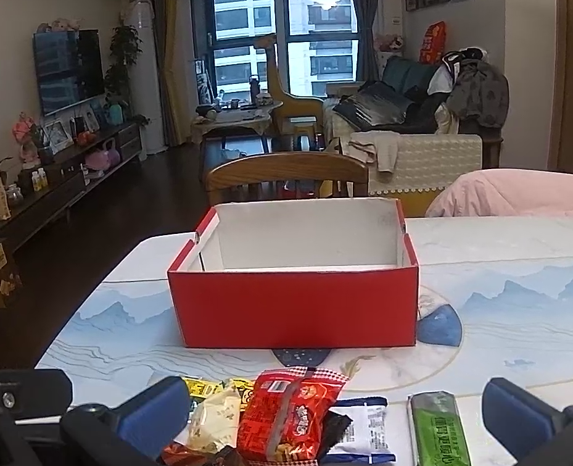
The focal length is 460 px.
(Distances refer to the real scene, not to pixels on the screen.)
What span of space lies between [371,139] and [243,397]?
1.86m

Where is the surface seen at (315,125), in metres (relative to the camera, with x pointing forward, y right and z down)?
(4.740, 0.287, -1.127)

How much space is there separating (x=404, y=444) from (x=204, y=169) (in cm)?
390.9

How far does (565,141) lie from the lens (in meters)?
2.18

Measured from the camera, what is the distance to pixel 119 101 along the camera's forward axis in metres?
4.44

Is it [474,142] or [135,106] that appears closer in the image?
[474,142]

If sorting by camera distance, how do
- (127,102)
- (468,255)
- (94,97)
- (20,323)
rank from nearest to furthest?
(468,255), (20,323), (94,97), (127,102)

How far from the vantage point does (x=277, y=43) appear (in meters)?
5.00

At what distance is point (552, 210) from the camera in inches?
36.31

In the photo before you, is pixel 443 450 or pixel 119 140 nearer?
pixel 443 450

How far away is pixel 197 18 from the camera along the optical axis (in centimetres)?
485.6

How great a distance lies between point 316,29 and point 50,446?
5.40 meters

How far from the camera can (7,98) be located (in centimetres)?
285.3

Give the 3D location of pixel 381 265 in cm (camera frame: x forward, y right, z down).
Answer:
(70.1, 14.6, 5.0)

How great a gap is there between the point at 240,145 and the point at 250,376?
4.20 metres

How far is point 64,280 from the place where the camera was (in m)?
2.40

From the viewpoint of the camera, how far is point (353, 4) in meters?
4.64

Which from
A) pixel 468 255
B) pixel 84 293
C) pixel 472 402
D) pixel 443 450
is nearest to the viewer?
pixel 443 450

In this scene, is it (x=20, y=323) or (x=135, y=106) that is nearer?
(x=20, y=323)

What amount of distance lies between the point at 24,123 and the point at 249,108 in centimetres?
207.6

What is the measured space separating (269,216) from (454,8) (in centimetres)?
276.9

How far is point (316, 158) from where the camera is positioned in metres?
1.25

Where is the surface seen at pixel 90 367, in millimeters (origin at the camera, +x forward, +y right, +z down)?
(529, -253, 163)
